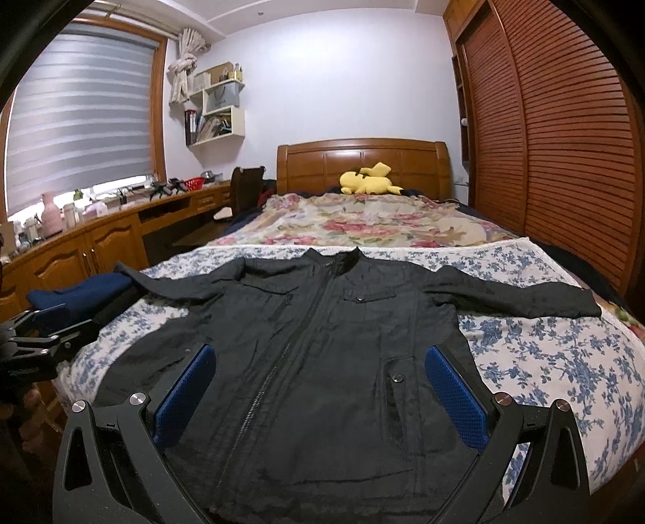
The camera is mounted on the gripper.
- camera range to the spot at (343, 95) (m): 1.72
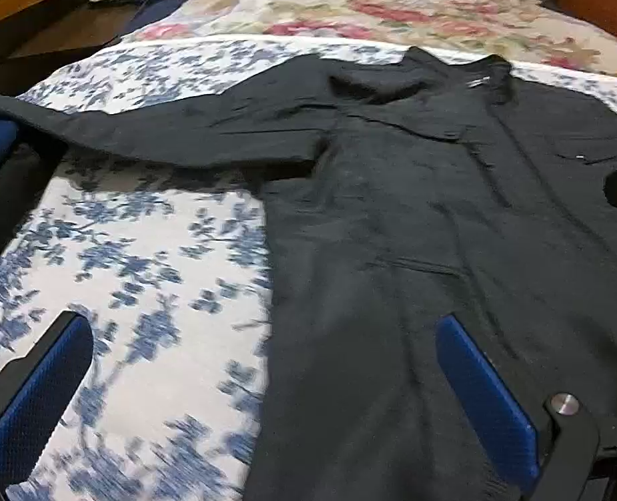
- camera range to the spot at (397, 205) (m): 0.30
